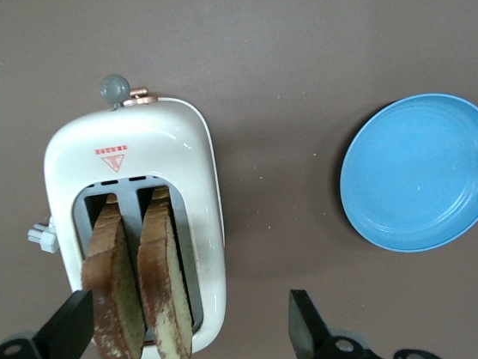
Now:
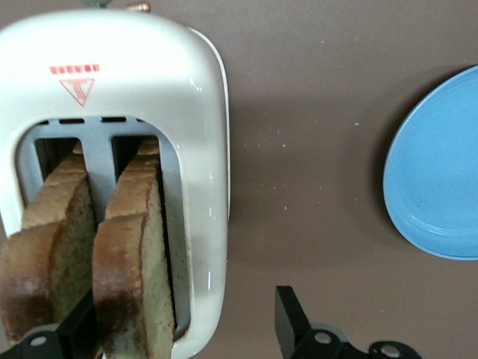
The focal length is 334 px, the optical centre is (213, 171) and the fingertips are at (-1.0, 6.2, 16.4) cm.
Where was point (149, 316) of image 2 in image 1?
[176, 304]
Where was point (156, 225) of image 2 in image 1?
[172, 246]
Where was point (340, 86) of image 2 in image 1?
[297, 127]
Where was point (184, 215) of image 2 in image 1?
[191, 237]
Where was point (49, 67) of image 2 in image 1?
[94, 150]
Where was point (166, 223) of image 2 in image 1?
[179, 245]
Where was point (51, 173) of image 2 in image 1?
[98, 219]
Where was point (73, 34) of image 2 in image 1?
[108, 128]
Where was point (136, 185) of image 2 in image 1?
[156, 220]
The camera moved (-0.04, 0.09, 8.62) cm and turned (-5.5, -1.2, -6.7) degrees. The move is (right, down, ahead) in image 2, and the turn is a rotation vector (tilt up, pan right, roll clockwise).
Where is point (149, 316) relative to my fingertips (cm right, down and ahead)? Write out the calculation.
In image 1: (176, 304)
Lens distortion: small
Without the rotation = (176, 304) rotated by (5.5, 1.2, 6.7) degrees = (171, 263)
Disparity in y = 263 - 316 = -53 px
Pixels from centre = 263 - 171 = 92 px
Depth = (focal length * move down - pixels from centre * move ahead) / disparity = (334 * 0.09 - 92 * 8.62) / (-53) = (30.06 - 793.04) / (-53) = -762.98 / (-53) = 14.4 cm
Right of the camera = (x - centre x) * depth / focal length = (149 - 213) * 14.4 / 334 = -2.8 cm
Down from the camera = (y - centre y) * depth / focal length = (316 - 171) * 14.4 / 334 = 6.3 cm
From the fingertips = (right, down, depth) - fingertips = (-2.8, 6.3, 14.4) - (-1.0, 6.2, 16.4) = (-1.8, 0.1, -2.0) cm
Is that point where the fingertips would close? yes
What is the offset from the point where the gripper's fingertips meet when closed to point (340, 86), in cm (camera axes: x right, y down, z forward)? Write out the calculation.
In image 1: (297, 127)
Lens distortion: small
Without the rotation = (297, 127) rotated by (5.5, 1.2, 6.7) degrees = (312, 104)
Disparity in x = 312 - 340 = -28 px
Pixels from centre = 312 - 213 = 99 px
Depth = (focal length * move right - pixels from centre * move ahead) / disparity = (334 * (-0.04) - 99 * 8.62) / (-28) = (-13.36 - 853.38) / (-28) = -866.74 / (-28) = 31.0 cm
Right of the camera ~ 11.9 cm
Down from the camera ~ -7.9 cm
From the fingertips = (right, down, depth) - fingertips = (11.9, -7.9, 31.0) - (-1.0, 6.2, 16.4) = (12.9, -14.1, 14.6) cm
Is that point where the fingertips would close? no
